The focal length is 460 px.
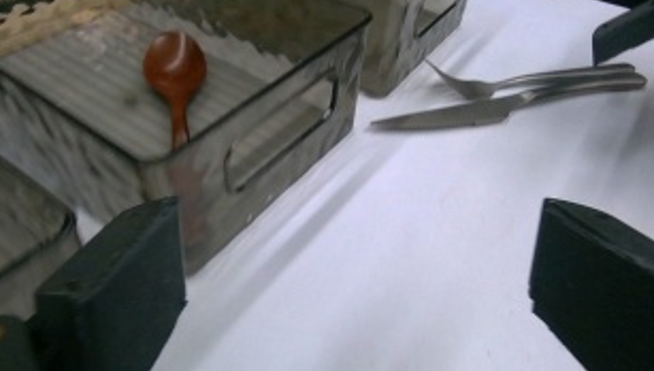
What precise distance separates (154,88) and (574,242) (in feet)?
0.91

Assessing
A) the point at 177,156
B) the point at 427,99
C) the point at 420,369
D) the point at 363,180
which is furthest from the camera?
the point at 427,99

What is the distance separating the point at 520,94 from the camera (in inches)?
13.15

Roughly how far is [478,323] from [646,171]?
0.561 ft

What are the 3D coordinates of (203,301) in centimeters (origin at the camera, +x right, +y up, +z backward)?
(-5.7, -5.3, -20.9)

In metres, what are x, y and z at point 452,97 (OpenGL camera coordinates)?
(0.090, 0.063, -0.334)

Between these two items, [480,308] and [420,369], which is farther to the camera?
[480,308]

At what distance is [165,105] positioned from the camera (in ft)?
0.99

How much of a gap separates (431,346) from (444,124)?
0.15 meters

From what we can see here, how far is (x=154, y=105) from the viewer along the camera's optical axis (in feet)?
0.99

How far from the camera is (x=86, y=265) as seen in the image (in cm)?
7.0

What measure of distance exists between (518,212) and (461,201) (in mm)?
33

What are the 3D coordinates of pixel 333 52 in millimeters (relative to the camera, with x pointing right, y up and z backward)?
(3, 64, -225)

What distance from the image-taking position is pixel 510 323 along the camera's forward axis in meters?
0.21

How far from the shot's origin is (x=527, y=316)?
0.22 m

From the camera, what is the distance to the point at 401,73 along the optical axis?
0.33m

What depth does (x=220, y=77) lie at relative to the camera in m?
0.33

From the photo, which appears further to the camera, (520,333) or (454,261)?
(454,261)

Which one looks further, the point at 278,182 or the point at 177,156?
the point at 278,182

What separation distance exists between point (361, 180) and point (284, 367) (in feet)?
0.38

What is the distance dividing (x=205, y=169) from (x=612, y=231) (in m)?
0.14

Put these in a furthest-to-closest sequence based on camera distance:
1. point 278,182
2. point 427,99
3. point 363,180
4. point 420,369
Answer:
point 427,99 → point 363,180 → point 278,182 → point 420,369

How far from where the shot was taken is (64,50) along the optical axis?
1.108 ft
